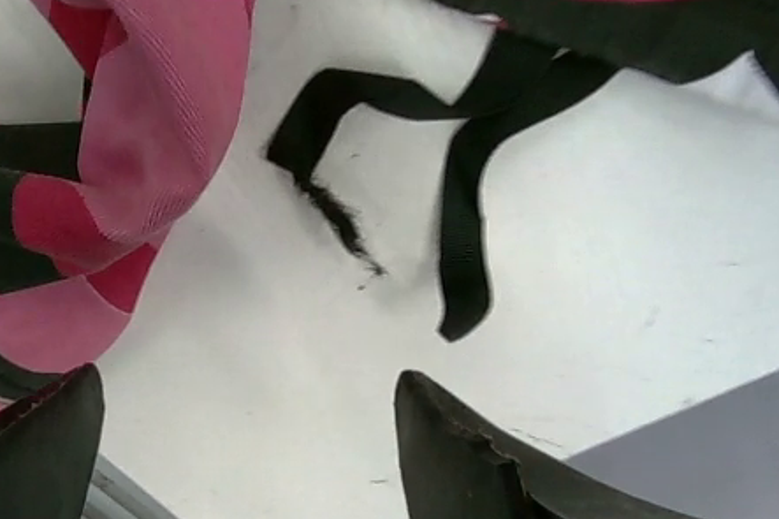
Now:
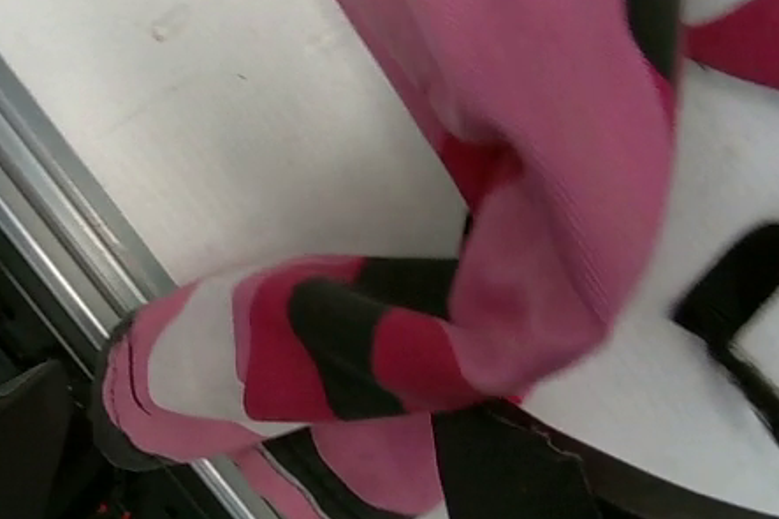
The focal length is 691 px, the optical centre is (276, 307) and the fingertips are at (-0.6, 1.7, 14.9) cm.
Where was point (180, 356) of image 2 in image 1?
out of view
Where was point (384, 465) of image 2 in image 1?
[41, 330]
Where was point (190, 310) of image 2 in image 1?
out of view
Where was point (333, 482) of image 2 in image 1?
out of view
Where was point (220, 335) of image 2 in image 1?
out of view
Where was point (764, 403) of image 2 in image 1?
[335, 218]
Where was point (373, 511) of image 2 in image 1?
[36, 376]
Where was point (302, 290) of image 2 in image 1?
out of view
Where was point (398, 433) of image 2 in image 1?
[52, 297]
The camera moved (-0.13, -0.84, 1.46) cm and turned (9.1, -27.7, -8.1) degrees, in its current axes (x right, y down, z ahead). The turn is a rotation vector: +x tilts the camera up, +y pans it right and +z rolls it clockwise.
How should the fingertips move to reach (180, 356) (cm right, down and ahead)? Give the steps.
In image 1: out of view, so can't triangulate
Depth by eye ≈ 17.3 cm
Right of the camera = (x - centre x) × depth / focal length = (180 - 276) × 17.3 / 691 = -2.4 cm
Down from the camera = (y - centre y) × depth / focal length = (356 - 307) × 17.3 / 691 = 1.2 cm
Offset = (right, down, depth) - fingertips = (-2.4, 1.2, 17.3) - (-0.6, 1.7, 14.9) = (-1.8, -0.5, 2.4) cm
Is that point where the fingertips would close? no
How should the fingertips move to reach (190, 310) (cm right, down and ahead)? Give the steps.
In image 1: out of view, so can't triangulate
Depth by eye ≈ 17.6 cm
Right of the camera = (x - centre x) × depth / focal length = (190 - 276) × 17.6 / 691 = -2.2 cm
Down from the camera = (y - centre y) × depth / focal length = (310 - 307) × 17.6 / 691 = 0.1 cm
Offset = (right, down, depth) - fingertips = (-2.2, 0.1, 17.6) - (-0.6, 1.7, 14.9) = (-1.6, -1.6, 2.7) cm
Is that point where the fingertips would close? no
